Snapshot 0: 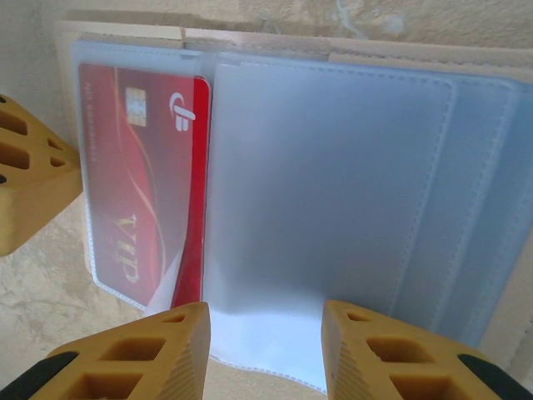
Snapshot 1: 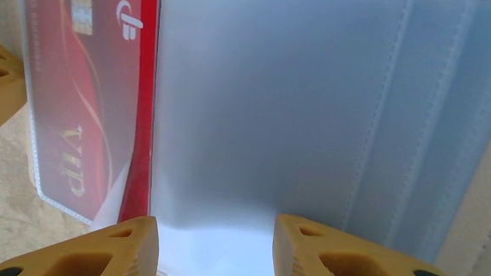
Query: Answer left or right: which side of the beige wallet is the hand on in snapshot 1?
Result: left
